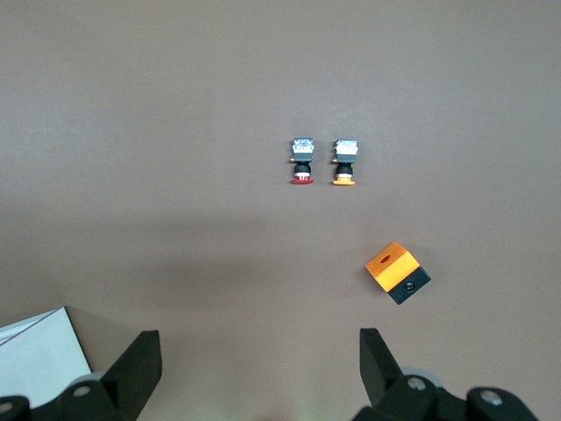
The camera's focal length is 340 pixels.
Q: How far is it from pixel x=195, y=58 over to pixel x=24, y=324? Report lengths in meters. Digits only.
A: 0.572
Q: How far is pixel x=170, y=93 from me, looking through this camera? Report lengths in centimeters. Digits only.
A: 60.0
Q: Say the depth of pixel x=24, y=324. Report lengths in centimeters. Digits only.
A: 61.4
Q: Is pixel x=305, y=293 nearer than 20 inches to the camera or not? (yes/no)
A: No.
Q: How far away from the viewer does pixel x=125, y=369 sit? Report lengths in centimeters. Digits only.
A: 11.8
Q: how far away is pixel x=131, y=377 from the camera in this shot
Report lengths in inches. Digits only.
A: 4.7
